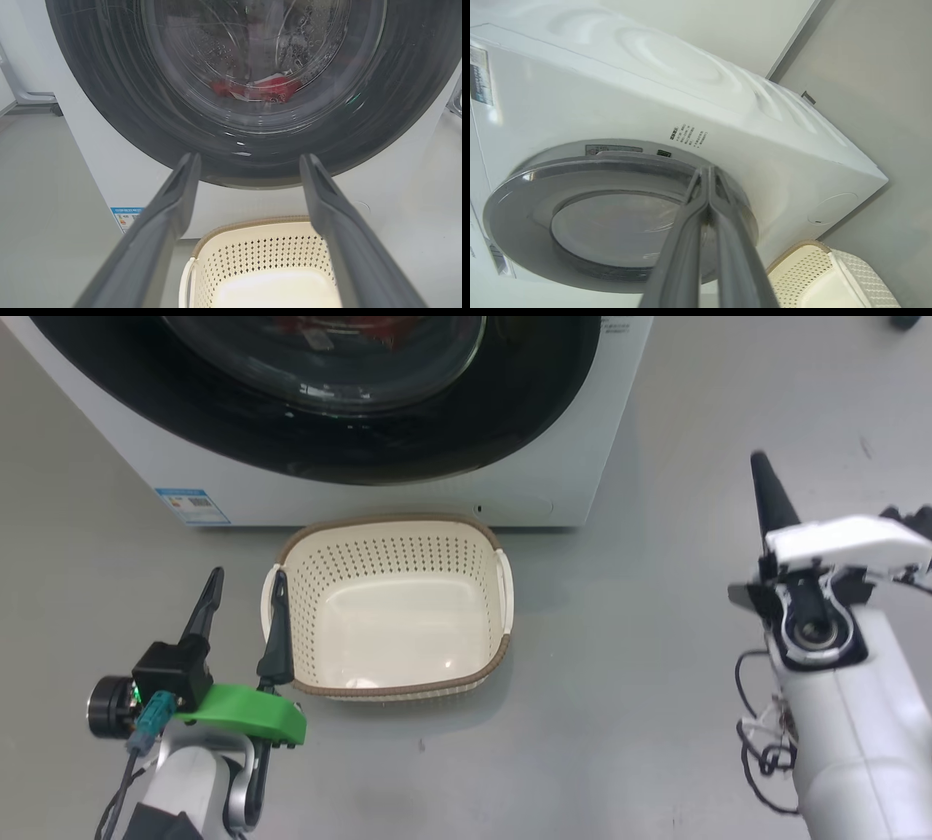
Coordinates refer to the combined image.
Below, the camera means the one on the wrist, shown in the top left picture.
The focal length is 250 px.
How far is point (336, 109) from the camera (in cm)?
36.4
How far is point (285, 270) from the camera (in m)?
0.486
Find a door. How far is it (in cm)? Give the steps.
Position in the image: (81, 67)
Edges: (68, 64), (457, 64)
Size in the image = 457 − 68 = 389 px
Physical size ≈ 46.3 cm
Distance = focal length × physical size / size in the image = 250 × 46.3 / 389 = 29.8 cm
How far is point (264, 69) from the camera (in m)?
0.385
